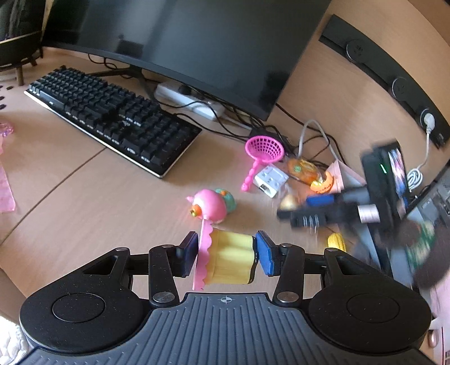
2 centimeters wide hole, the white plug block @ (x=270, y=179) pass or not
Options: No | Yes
No
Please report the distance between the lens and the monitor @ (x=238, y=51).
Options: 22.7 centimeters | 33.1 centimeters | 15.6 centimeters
33.1 centimeters
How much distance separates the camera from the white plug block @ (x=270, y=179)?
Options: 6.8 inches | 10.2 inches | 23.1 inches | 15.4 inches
15.4 inches
